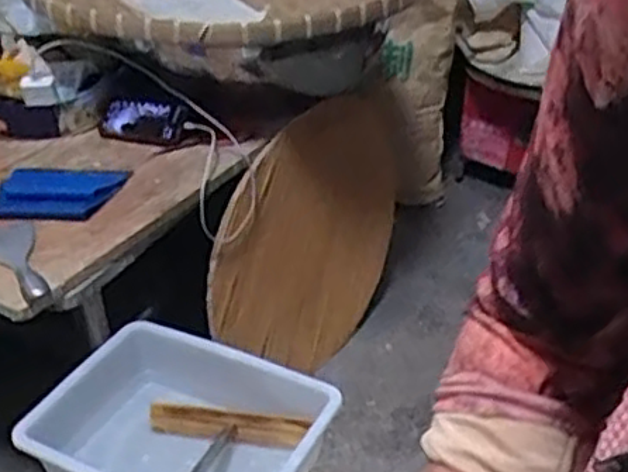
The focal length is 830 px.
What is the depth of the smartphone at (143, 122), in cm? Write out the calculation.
Opposite edges: (103, 116), (184, 127)
Physical span parallel to the image plane ≈ 14.1 cm
Apparent span = √((184 - 103)² + (127 - 116)²) = 82 px
Depth = focal length · physical span / apparent span = 830 · 14.1 / 82 = 142.7 cm
